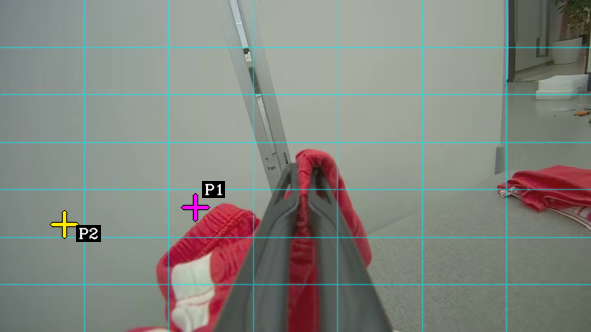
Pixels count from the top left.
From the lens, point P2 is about 490 mm away.
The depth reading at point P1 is 583 mm.
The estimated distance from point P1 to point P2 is 286 mm.
